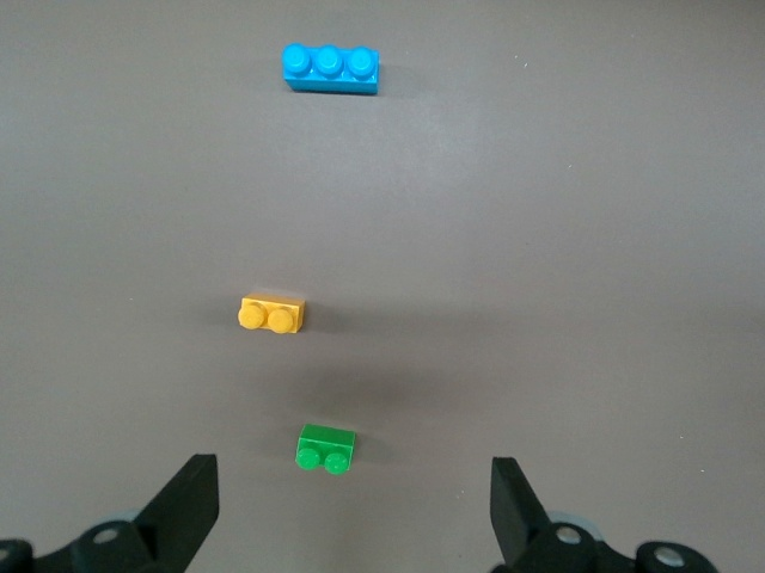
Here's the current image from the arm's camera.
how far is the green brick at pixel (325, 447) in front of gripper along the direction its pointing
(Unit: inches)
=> 13.8 inches.
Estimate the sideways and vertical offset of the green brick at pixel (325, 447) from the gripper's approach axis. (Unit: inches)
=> 2.3 inches left, 5.8 inches down.
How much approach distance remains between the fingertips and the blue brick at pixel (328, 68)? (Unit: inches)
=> 12.0 inches.
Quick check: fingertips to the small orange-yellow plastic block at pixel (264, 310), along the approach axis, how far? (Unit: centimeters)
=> 33.2 centimeters.
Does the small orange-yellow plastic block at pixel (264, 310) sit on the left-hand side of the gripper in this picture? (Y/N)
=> Y.
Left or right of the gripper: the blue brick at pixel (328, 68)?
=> Left.
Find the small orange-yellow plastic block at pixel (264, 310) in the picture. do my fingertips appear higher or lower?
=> Lower.
